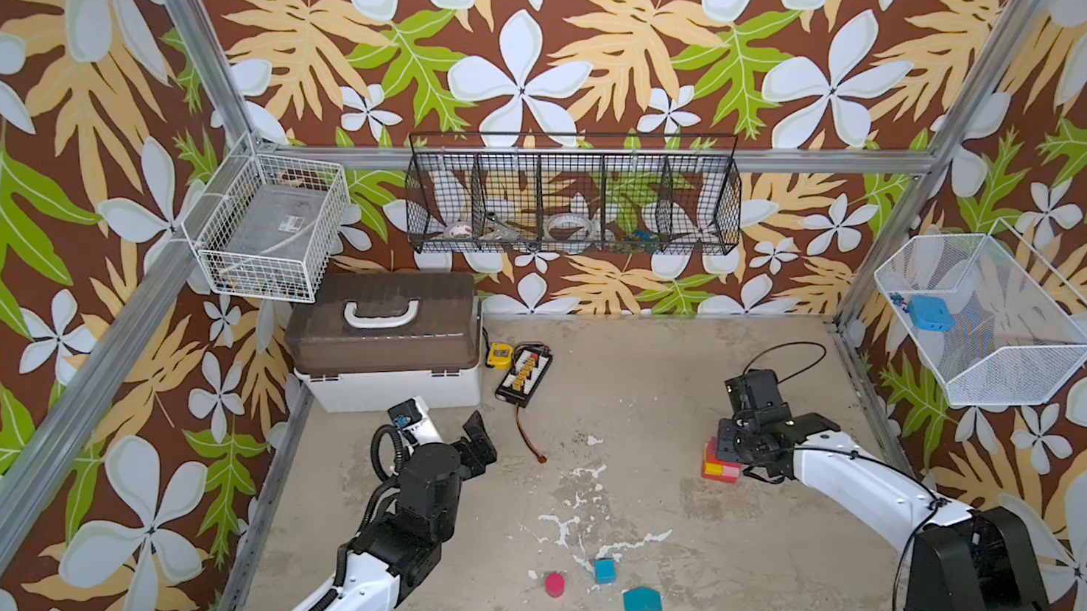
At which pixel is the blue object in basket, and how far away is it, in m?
(933, 313), 0.874 m
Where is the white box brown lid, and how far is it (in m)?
(428, 334), 0.890 m
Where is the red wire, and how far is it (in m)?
(541, 457), 1.000 m
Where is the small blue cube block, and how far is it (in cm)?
(607, 570), 86.9 cm
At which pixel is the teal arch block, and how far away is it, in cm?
(638, 600), 85.1 cm
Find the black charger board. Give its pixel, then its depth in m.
(532, 360), 1.127 m
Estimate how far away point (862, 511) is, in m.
0.548
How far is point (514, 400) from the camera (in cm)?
107.4
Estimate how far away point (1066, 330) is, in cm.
70.5
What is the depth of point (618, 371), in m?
1.137
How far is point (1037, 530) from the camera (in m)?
0.756
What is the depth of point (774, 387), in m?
0.718
